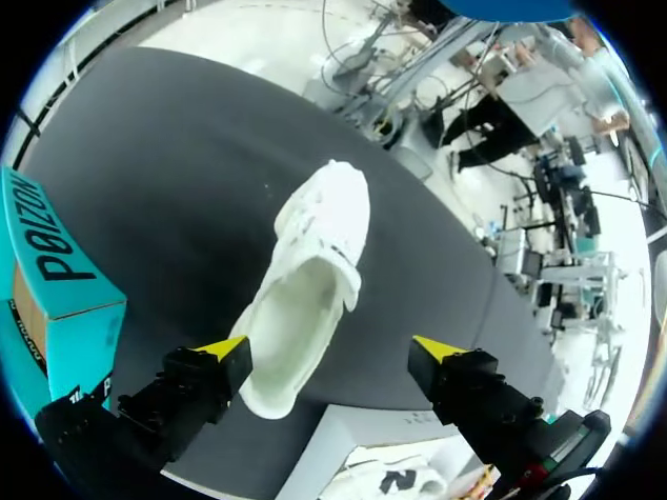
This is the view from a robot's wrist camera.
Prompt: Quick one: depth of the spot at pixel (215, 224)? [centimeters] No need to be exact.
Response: approx. 25 centimeters

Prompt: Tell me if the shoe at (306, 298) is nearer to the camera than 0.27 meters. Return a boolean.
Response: true

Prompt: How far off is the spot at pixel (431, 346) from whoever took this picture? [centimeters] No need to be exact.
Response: approx. 8 centimeters

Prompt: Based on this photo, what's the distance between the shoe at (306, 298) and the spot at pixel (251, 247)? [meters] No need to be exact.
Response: approx. 0.11 meters

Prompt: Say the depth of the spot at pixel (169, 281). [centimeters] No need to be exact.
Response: approx. 22 centimeters

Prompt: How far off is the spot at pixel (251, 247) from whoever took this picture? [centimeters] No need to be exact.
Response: approx. 26 centimeters

